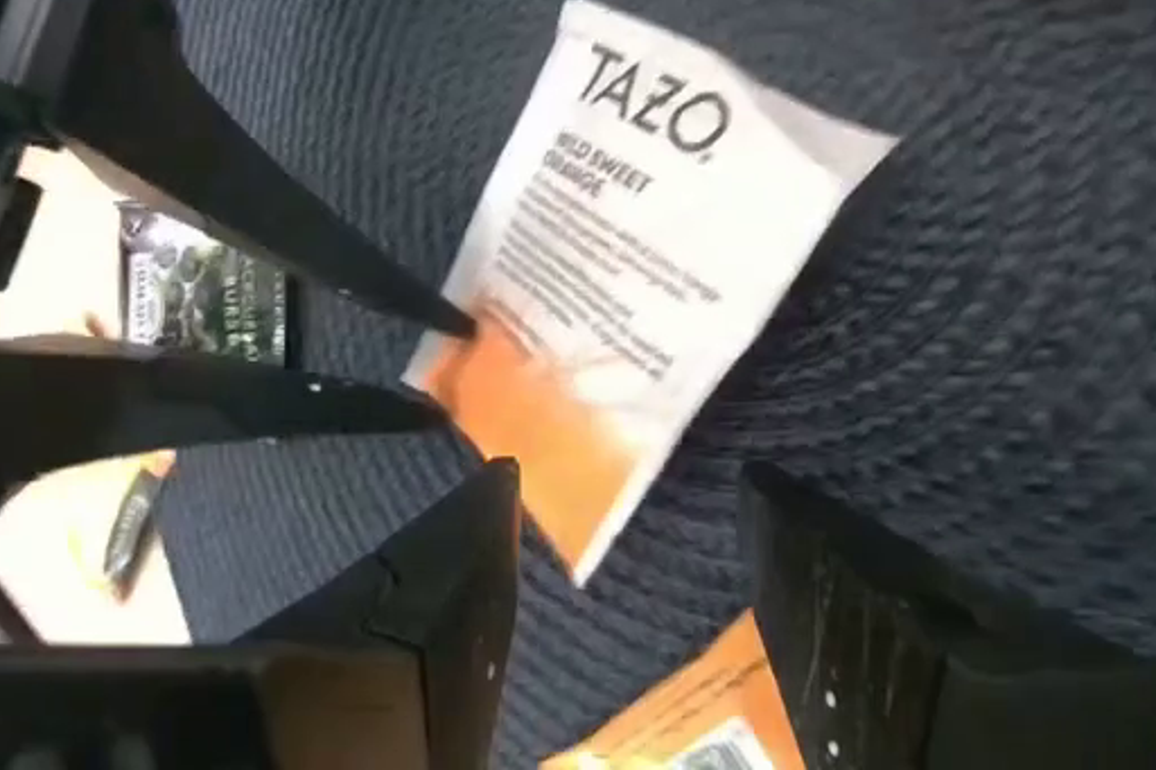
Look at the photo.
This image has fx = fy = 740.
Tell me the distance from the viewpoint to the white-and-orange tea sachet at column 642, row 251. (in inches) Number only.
4.9
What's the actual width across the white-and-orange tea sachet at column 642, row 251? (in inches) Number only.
3.3
